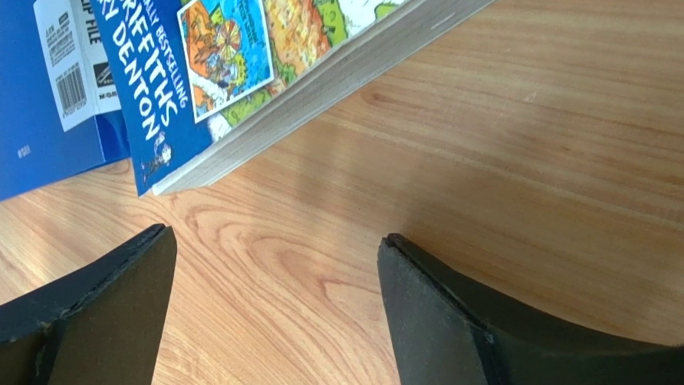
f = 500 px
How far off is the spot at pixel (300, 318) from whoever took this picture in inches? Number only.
7.3
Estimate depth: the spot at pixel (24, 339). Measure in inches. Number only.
2.5
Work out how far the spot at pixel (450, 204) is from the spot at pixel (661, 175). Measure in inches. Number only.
1.9
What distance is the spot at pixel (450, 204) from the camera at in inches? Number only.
5.6
